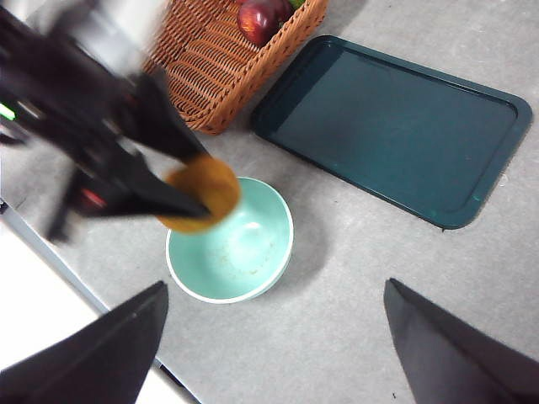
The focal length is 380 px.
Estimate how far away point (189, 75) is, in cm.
50.6
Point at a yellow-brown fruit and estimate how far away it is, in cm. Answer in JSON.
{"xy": [202, 193], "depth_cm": 26.8}
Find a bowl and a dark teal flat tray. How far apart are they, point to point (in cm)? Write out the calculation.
Bowl: pixel (232, 244), depth ≈ 40.0 cm
Dark teal flat tray: pixel (391, 125), depth ≈ 41.2 cm
Gap across the image ≈ 21.3 cm
Depth gap = 41.2 - 40.0 = 1.2 cm
Distance = √(gap across the image² + depth gap²) = √(21.3² + 1.2²) = 21.3 cm
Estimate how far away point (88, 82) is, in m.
0.193
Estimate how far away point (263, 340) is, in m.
0.349
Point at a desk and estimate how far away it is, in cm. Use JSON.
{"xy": [354, 268], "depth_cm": 35.9}
